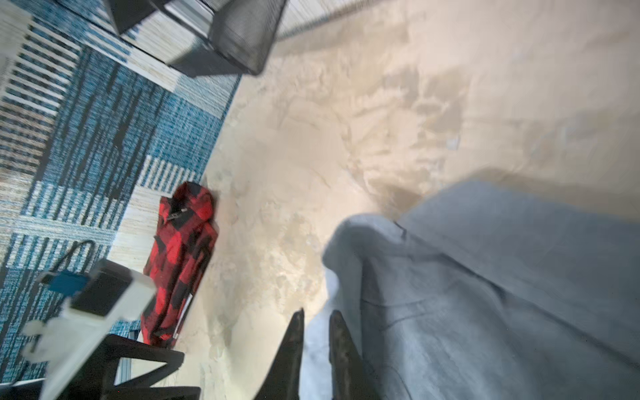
Checking the surface at (514, 261) against the surface at (507, 66), the one with less depth is the surface at (514, 261).
The distance between the lens and the surface at (184, 295) is 344 millimetres.
By my estimate, the surface at (472, 336) is 107 millimetres from the camera.
The surface at (474, 320) lies at roughly 108 millimetres from the camera.
The surface at (349, 112) is at a depth of 216 millimetres.
The depth at the surface at (354, 147) is 199 millimetres.
